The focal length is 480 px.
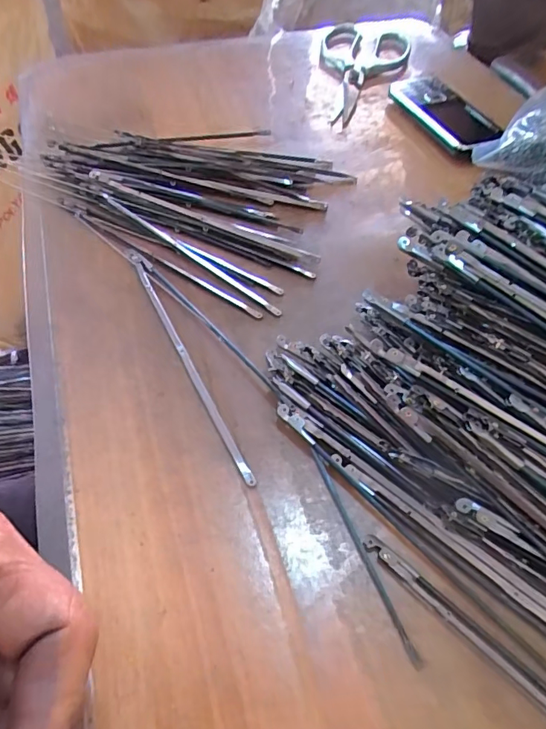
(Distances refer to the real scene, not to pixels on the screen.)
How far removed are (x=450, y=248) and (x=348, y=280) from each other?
8.9 cm

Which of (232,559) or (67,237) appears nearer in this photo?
(232,559)

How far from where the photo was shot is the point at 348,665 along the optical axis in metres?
0.199

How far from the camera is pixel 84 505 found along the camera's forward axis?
0.778 ft

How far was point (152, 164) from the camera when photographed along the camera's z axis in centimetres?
39.0

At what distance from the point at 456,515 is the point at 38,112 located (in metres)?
0.482

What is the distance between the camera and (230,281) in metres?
0.324

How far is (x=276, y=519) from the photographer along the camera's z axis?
9.19 inches

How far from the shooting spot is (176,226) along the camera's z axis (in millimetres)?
355

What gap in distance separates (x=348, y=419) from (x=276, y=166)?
0.781 feet

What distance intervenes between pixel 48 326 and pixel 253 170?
0.665ft

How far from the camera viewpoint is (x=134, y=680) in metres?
0.195

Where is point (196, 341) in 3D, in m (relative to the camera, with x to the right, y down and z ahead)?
(-0.046, -0.014, 0.290)

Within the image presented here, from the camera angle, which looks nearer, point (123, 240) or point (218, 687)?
point (218, 687)

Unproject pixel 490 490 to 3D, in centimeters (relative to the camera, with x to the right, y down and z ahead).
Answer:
(9.7, 5.6, 21.5)

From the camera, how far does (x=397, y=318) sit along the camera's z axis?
9.90 inches

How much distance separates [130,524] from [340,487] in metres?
0.105

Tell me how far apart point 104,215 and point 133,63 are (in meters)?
0.259

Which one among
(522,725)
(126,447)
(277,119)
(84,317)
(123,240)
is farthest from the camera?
(277,119)

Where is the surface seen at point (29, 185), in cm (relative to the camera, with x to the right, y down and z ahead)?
(-19.0, -14.0, 37.6)

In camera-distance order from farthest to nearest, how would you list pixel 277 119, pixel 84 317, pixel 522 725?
pixel 277 119, pixel 84 317, pixel 522 725

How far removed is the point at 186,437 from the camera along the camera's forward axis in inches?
10.20

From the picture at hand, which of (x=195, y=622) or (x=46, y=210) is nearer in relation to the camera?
(x=195, y=622)
